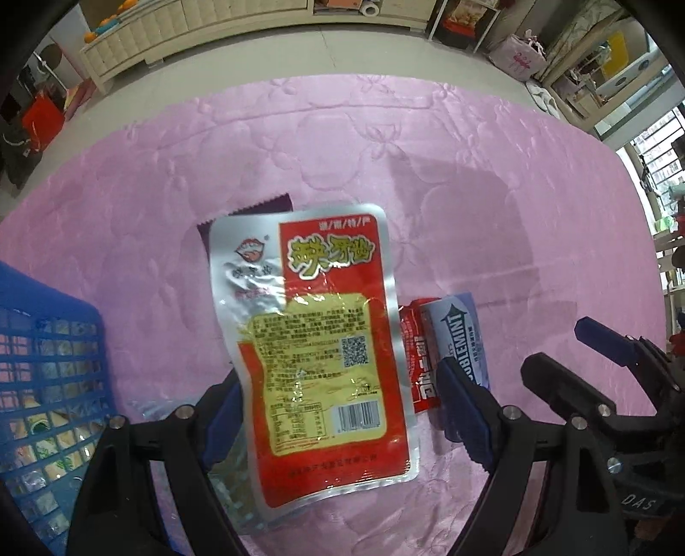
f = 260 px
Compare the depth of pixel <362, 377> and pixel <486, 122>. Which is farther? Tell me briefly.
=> Pixel <486, 122>, by depth.
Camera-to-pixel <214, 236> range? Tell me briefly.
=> It's about 9.5 cm away.
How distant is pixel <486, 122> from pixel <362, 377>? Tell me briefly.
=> I get 20.3 cm.
